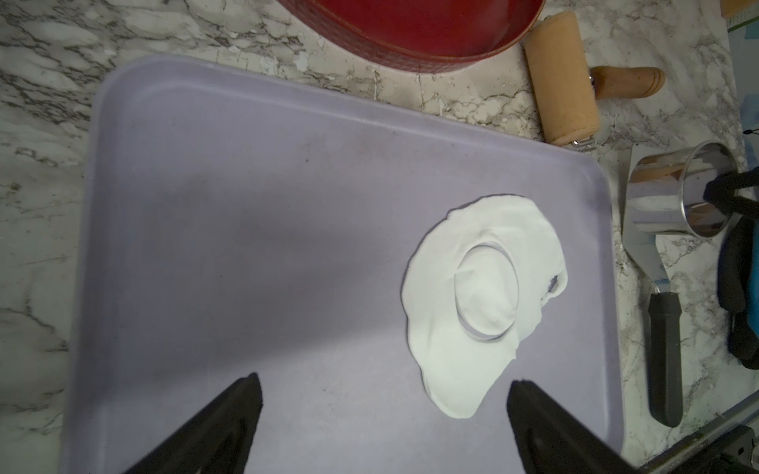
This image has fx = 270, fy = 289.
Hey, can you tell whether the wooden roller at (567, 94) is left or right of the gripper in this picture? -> Right.
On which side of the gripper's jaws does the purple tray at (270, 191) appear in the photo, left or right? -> Left.
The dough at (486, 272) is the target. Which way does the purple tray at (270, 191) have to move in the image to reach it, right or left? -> Right.
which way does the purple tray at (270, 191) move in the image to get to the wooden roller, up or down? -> Up.
